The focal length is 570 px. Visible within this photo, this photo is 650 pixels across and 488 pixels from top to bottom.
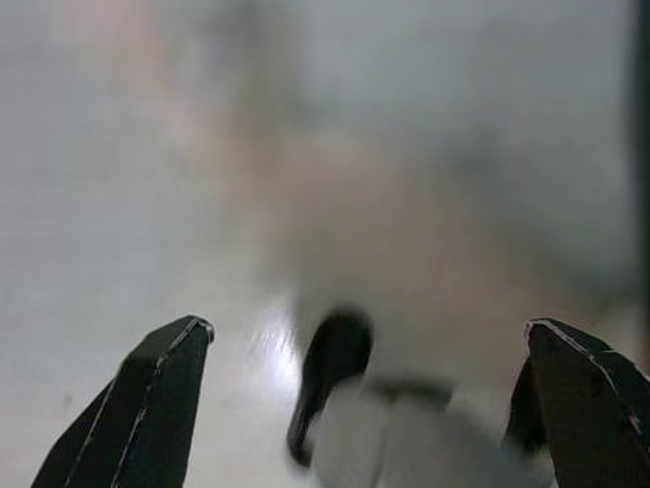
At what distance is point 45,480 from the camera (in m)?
0.069

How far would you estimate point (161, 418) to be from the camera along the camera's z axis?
82 mm

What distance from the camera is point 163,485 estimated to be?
8.1 centimetres

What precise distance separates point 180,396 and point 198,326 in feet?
0.054

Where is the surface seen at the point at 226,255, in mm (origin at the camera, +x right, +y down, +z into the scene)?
(-109, 13, 629)

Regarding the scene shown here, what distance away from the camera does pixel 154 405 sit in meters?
0.080

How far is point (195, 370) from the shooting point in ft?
0.340

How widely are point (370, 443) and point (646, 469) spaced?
222mm

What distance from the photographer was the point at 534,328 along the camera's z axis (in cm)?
11.4

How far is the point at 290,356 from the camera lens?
0.635m

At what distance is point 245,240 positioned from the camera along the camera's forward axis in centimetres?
63.1

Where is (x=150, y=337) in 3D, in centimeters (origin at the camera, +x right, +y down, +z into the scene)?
(-3.0, 1.6, 9.7)

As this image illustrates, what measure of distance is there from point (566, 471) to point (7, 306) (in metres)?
0.678

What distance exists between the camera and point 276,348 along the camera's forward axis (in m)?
0.634

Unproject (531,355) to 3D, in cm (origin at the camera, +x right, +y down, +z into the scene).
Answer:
(4.2, 2.2, 11.2)
